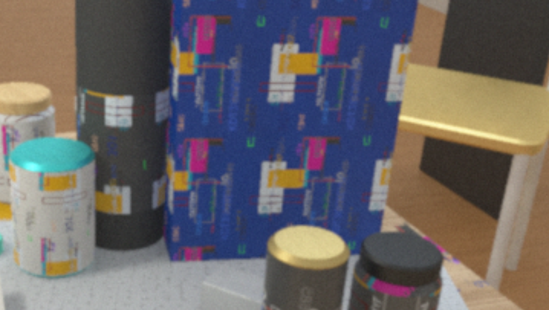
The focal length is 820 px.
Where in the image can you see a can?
(52, 206)

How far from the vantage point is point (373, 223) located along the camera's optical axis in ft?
2.611

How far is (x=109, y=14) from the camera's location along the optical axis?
26.92 inches

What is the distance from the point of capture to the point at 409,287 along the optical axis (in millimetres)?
548

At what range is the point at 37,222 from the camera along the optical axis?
683 mm

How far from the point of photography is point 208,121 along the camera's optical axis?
2.338ft

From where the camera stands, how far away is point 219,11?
678 millimetres

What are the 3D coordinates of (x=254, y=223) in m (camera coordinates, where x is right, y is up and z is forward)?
(-0.019, -0.064, 0.763)

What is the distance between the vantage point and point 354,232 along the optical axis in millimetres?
794

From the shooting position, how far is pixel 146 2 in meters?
0.690
